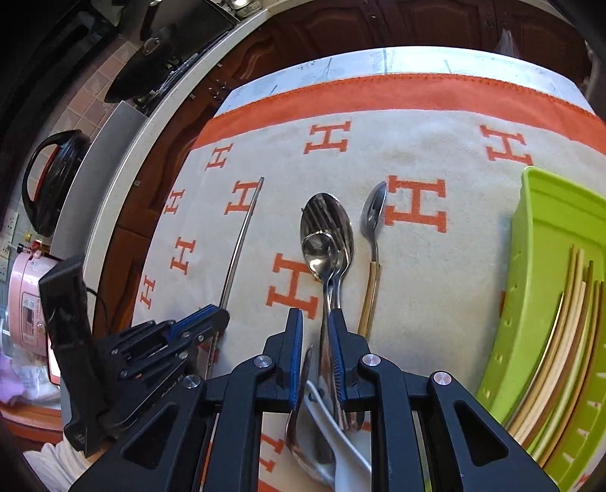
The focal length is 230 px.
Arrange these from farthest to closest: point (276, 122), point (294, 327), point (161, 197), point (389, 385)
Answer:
point (161, 197)
point (276, 122)
point (294, 327)
point (389, 385)

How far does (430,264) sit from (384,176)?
0.080 meters

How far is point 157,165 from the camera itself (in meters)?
0.378

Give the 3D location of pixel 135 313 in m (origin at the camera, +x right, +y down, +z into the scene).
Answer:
(-0.299, 0.089, 0.299)

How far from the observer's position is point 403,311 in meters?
0.140

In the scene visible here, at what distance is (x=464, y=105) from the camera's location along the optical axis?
15.3 centimetres

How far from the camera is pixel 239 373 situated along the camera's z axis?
0.070 metres

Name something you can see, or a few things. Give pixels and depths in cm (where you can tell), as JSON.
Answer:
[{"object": "pink appliance", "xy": [27, 303]}, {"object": "lime-green tray", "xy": [538, 227]}, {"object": "wooden-handled spoon", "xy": [373, 227], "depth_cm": 16.1}, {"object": "white ceramic spoon", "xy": [341, 454], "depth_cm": 12.2}]

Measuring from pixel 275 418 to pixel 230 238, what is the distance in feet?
0.578

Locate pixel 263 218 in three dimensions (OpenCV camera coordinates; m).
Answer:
(-0.048, -0.039, 0.215)

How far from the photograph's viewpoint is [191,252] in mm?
255

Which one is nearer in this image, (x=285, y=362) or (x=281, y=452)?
(x=285, y=362)

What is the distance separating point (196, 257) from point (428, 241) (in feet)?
0.781

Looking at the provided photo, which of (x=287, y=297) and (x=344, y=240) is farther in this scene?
(x=287, y=297)

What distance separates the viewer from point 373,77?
21.3 centimetres

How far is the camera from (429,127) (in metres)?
0.165

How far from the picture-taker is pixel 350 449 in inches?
4.58

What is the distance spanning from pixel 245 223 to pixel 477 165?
0.218m
